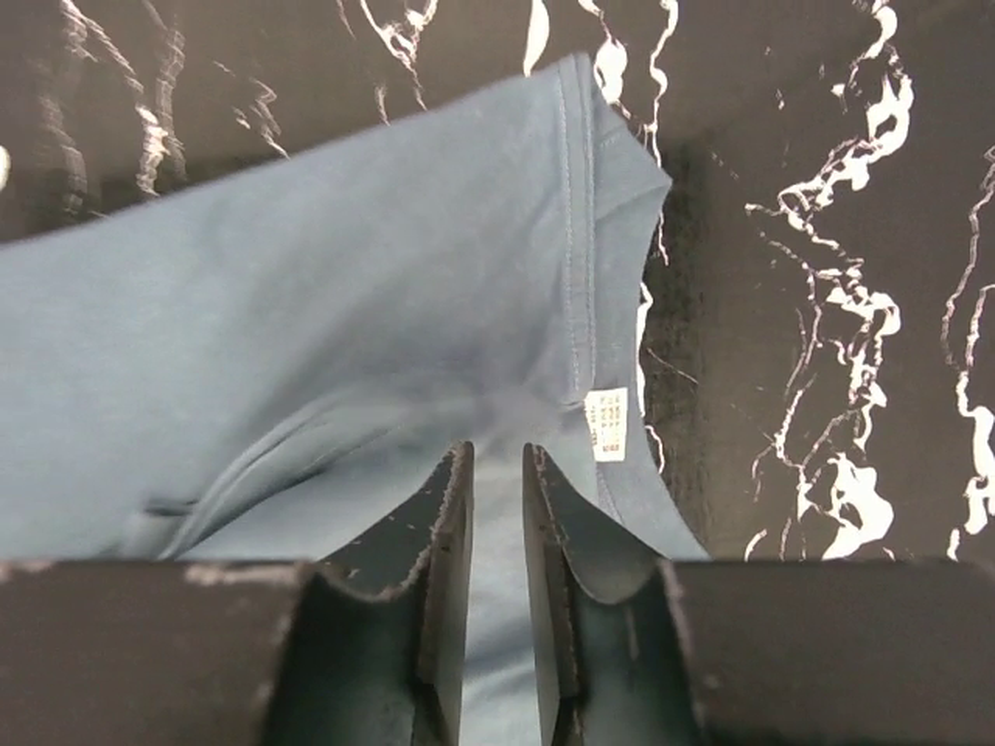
Q: How far must the jaws travel forward to reach the level of the slate blue-grey t-shirt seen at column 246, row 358? No need to be exact.
A: 0.06 meters
Q: Gripper aimed at the small white label seen at column 607, row 407, within 0.03 meters? (Y/N)
A: N
Q: Relative to my gripper, is the slate blue-grey t-shirt on the left or the right?
A: left
Q: What's the distance from my viewpoint to the small white label seen at column 607, row 407? No need to be exact.
A: 0.22 meters
